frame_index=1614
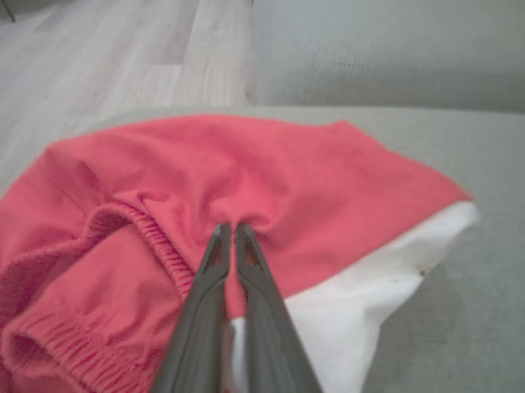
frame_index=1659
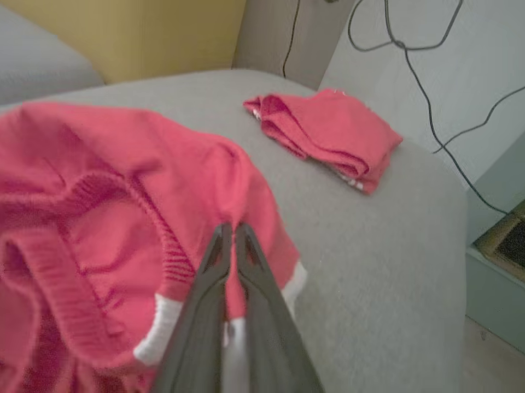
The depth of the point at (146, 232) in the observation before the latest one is eleven centimetres.
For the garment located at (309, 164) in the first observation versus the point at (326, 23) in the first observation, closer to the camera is the garment located at (309, 164) in the first observation.
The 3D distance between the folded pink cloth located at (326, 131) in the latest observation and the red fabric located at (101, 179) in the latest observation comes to twenty-six centimetres.
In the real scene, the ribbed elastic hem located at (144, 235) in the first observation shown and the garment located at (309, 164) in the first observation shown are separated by nine centimetres, point to point.
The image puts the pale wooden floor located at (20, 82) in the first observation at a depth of eighty-five centimetres.
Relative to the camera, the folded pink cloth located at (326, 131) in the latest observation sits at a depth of thirty-two centimetres.
